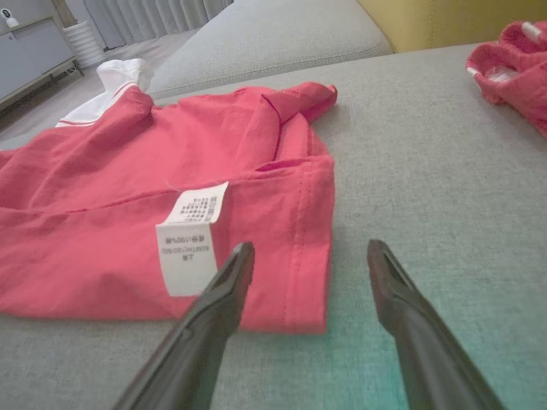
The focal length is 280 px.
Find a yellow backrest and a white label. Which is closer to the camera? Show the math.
Yellow backrest: pixel (483, 17), depth ≈ 43.1 cm
White label: pixel (189, 245), depth ≈ 12.5 cm
Compare the depths: 12.5 < 43.1
Closer: white label
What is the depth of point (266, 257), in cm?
13.4
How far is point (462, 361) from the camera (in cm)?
6.0
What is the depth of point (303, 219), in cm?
13.3
